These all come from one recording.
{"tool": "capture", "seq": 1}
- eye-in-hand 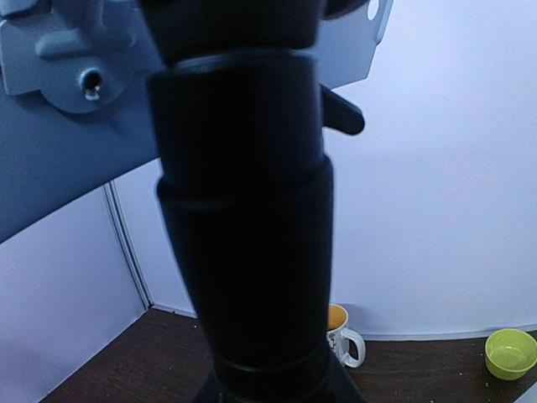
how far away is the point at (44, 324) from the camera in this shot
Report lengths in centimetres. 50.2 centimetres
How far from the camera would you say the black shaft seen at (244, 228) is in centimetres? 4.6 centimetres
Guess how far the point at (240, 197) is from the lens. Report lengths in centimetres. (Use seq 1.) 4.5 centimetres
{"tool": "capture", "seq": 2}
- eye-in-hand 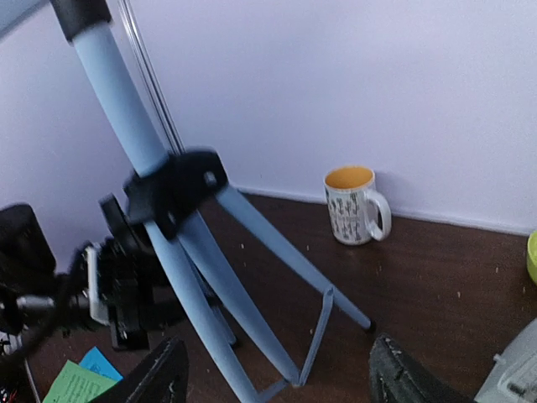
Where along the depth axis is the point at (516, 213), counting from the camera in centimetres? 39.0 centimetres
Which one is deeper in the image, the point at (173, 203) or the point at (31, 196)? the point at (31, 196)
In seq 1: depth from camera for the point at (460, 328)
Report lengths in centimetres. 48.6 centimetres
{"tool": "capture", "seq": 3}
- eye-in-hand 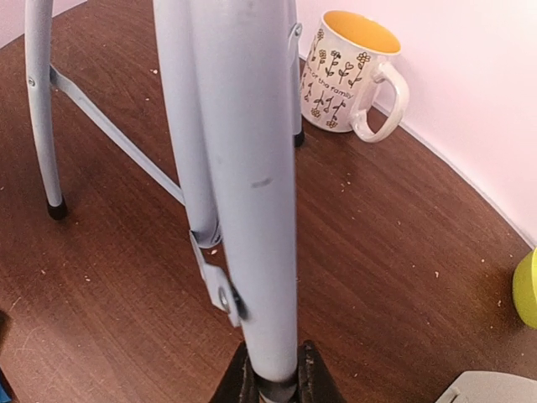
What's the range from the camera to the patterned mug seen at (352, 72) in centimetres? 23.9 centimetres
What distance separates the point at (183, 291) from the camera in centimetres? 21.2 centimetres
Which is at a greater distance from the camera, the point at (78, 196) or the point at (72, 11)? the point at (72, 11)
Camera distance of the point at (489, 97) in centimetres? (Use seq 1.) 37.3 centimetres
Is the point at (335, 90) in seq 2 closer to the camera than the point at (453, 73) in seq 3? no
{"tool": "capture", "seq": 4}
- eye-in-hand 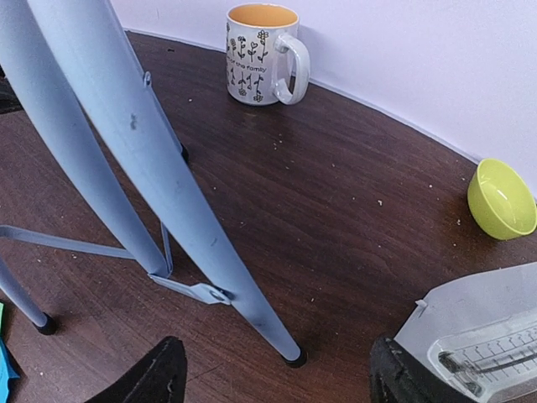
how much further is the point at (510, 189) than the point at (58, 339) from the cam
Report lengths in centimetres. 11.0 centimetres
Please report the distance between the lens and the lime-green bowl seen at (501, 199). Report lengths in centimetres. 30.9 centimetres
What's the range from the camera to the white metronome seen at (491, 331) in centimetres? 12.6 centimetres
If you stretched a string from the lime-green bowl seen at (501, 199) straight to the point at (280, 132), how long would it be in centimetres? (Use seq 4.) 32.2 centimetres
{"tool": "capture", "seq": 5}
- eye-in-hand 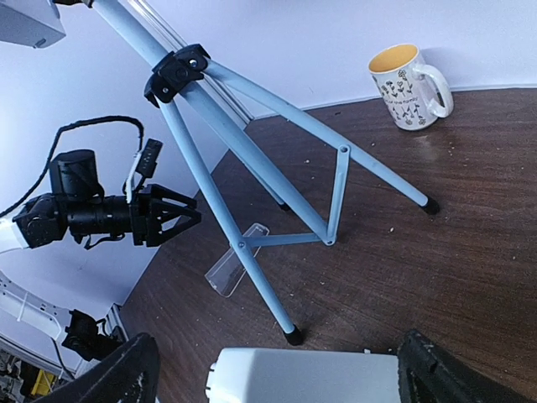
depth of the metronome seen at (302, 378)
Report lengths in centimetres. 12.6 centimetres
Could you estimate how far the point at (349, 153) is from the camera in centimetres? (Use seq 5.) 26.1 centimetres
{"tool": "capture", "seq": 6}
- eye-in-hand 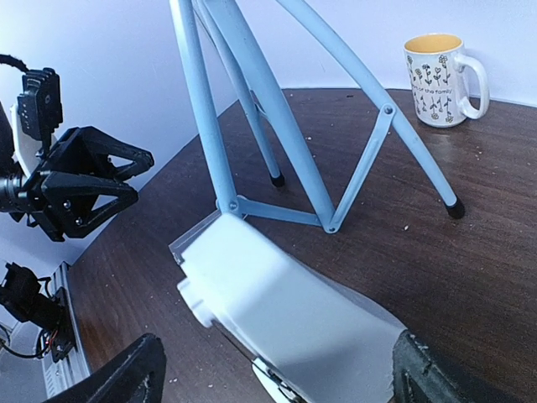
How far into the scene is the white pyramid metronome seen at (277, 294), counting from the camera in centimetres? 7.9 centimetres
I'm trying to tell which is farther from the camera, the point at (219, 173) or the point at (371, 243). the point at (371, 243)
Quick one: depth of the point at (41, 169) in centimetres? 18.6 centimetres
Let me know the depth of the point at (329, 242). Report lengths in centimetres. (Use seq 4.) 27.4 centimetres
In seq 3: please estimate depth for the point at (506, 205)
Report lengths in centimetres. 33.1 centimetres
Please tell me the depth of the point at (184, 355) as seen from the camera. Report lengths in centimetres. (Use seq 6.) 28.8 centimetres
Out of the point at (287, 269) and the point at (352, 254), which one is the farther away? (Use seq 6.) the point at (352, 254)
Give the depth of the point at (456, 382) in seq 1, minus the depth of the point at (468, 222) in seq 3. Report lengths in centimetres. 6.7 centimetres
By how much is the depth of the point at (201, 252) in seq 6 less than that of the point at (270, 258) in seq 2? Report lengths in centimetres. 43.3 centimetres
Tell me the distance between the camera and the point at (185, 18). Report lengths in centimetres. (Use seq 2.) 58.8 centimetres
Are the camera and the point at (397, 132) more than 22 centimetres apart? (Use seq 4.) yes
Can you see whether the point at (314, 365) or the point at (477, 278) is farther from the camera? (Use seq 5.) the point at (477, 278)
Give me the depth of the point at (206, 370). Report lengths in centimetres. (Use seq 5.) 37.4 centimetres
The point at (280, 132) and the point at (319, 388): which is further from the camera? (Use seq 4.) the point at (280, 132)
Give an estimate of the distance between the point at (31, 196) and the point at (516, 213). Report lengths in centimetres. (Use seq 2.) 106.5 centimetres
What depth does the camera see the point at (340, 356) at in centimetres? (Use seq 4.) 21.6 centimetres
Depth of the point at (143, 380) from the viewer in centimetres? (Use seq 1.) 50.0 centimetres
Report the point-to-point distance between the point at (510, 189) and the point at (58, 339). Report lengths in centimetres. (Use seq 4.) 55.9 centimetres
